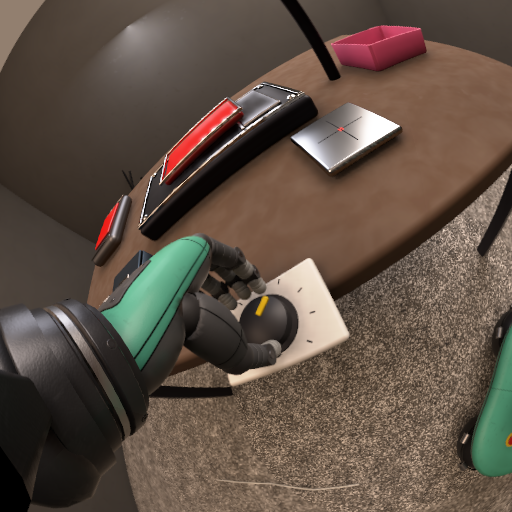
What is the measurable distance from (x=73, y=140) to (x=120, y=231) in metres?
1.792

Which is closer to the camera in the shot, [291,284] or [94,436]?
[94,436]

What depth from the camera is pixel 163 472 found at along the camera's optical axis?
0.907 m

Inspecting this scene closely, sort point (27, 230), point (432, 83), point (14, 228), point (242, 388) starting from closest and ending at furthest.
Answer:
1. point (432, 83)
2. point (242, 388)
3. point (14, 228)
4. point (27, 230)

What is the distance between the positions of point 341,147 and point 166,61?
193.9cm

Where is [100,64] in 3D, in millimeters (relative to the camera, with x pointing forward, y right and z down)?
(981, -1294, -1593)

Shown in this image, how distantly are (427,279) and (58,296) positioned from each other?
2875 millimetres

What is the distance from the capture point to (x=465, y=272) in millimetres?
612

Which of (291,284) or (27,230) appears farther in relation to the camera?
(27,230)

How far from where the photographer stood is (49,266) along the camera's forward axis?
1600 millimetres

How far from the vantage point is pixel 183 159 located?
0.389 m

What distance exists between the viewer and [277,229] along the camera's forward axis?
0.272m

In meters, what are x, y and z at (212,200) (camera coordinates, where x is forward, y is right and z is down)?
(0.397, -0.082, -0.104)

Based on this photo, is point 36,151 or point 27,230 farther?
point 27,230

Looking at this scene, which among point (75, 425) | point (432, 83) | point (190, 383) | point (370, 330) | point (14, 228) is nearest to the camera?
point (75, 425)

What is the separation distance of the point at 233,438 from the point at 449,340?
109.1 centimetres

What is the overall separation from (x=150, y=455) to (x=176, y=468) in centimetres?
33.3

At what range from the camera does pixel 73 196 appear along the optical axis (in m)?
1.778

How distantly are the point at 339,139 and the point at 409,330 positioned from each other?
792 millimetres

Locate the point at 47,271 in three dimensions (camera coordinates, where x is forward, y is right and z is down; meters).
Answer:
(1.555, -2.184, 0.162)

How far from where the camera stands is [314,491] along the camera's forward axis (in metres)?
0.523

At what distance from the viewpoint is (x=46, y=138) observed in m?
1.205

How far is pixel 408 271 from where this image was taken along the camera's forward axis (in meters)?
0.779
